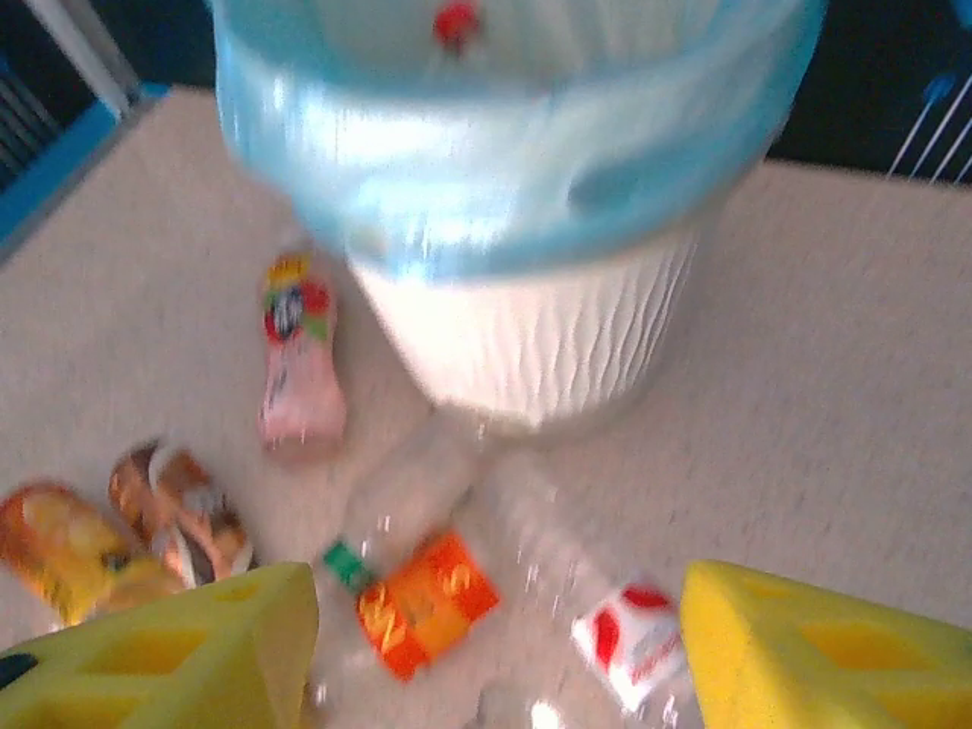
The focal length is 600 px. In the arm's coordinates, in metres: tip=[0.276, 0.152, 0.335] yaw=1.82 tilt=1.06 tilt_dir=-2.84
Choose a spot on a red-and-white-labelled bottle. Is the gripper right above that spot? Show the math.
Red-and-white-labelled bottle: pixel (629, 640)
Spot straight below the gripper: (549, 722)
Offset right in the image ≈ 0.047 m
Offset up in the image ≈ 0.034 m
Image right, in the arm's axes = (cos(yaw), sin(yaw)) = (cos(1.82), sin(1.82)) = (-0.247, 0.969)
Image up, in the arm's axes = (-sin(yaw), cos(yaw)) = (-0.969, -0.247)
Move = offset right · image right + offset up · image up = 0.047 · (-0.247, 0.969) + 0.034 · (-0.969, -0.247) = (-0.045, 0.037) m
Target = tip + move = (0.276, 0.152) + (-0.045, 0.037) = (0.231, 0.189) m
Distance to move = √((-0.045)² + 0.037²) = 0.058 m
Lined up (within 0.02 m)? 0.058 ≥ 0.02, so no
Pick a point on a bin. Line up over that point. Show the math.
Bin: pixel (517, 228)
Spot straight below the gripper: (549, 722)
Offset right in the image ≈ 0.004 m
Offset up in the image ≈ 0.152 m
Image right, in the arm's axes = (cos(yaw), sin(yaw)) = (cos(1.82), sin(1.82)) = (-0.247, 0.969)
Image up, in the arm's axes = (-sin(yaw), cos(yaw)) = (-0.969, -0.247)
Move = offset right · image right + offset up · image up = 0.004 · (-0.247, 0.969) + 0.152 · (-0.969, -0.247) = (-0.148, -0.034) m
Target = tip + move = (0.276, 0.152) + (-0.148, -0.034) = (0.128, 0.118) m
Distance to move = √((-0.148)² + (-0.034)²) = 0.152 m
Already lined up (within 0.02 m)? 0.152 ≥ 0.02, so no
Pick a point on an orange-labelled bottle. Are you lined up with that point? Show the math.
Orange-labelled bottle: pixel (426, 600)
Spot straight below the gripper: (549, 722)
Offset right in the image ≈ -0.066 m
Offset up in the image ≈ 0.059 m
Image right, in the arm's axes = (cos(yaw), sin(yaw)) = (cos(1.82), sin(1.82)) = (-0.247, 0.969)
Image up, in the arm's axes = (-sin(yaw), cos(yaw)) = (-0.969, -0.247)
Move = offset right · image right + offset up · image up = -0.066 · (-0.247, 0.969) + 0.059 · (-0.969, -0.247) = (-0.041, -0.079) m
Target = tip + move = (0.276, 0.152) + (-0.041, -0.079) = (0.235, 0.073) m
Distance to move = √((-0.041)² + (-0.079)²) = 0.089 m
Lined up (within 0.02 m)? 0.089 ≥ 0.02, so no
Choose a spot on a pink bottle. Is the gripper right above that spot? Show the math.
Pink bottle: pixel (296, 357)
Spot straight below the gripper: (549, 722)
Offset right in the image ≈ -0.173 m
Offset up in the image ≈ 0.236 m
Image right, in the arm's axes = (cos(yaw), sin(yaw)) = (cos(1.82), sin(1.82)) = (-0.247, 0.969)
Image up, in the arm's axes = (-sin(yaw), cos(yaw)) = (-0.969, -0.247)
Move = offset right · image right + offset up · image up = -0.173 · (-0.247, 0.969) + 0.236 · (-0.969, -0.247) = (-0.186, -0.226) m
Target = tip + move = (0.276, 0.152) + (-0.186, -0.226) = (0.090, -0.074) m
Distance to move = √((-0.186)² + (-0.226)²) = 0.293 m
Lined up (within 0.02 m)? 0.293 ≥ 0.02, so no
